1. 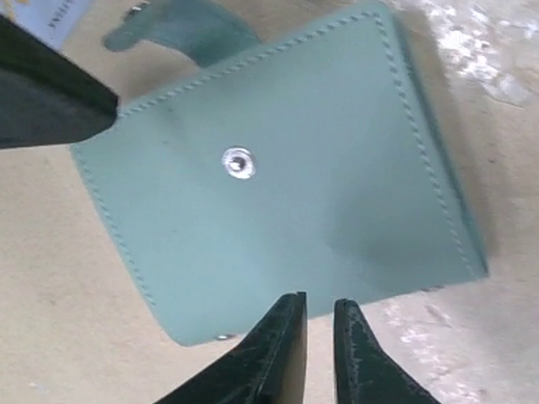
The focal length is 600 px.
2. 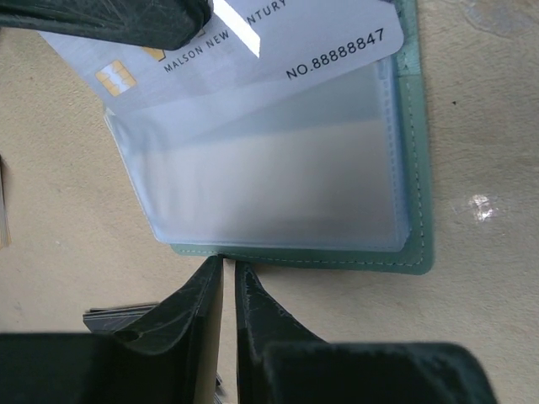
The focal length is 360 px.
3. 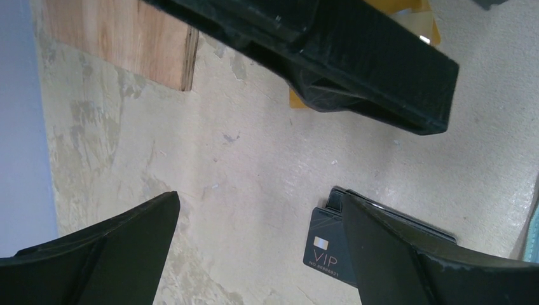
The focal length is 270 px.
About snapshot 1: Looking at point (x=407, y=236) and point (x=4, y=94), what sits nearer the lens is point (x=4, y=94).
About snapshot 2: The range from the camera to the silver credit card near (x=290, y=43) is 89 mm.
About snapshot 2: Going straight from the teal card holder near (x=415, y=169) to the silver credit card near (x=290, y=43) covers 46 mm.
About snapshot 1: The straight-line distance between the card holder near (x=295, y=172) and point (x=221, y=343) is 77 mm.
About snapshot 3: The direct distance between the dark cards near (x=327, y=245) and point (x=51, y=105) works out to 415 mm.
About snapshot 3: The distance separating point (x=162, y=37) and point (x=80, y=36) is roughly 125 mm.
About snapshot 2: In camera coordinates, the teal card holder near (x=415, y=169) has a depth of 100 mm.
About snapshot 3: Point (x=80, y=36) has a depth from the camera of 287 mm.
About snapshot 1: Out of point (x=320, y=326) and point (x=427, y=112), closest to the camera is point (x=427, y=112).
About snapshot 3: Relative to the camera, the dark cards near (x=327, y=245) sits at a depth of 210 mm.
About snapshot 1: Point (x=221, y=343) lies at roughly 213 mm from the camera.
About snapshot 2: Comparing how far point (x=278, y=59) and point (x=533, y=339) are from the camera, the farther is point (x=533, y=339).
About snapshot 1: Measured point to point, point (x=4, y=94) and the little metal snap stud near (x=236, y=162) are 70 mm apart.
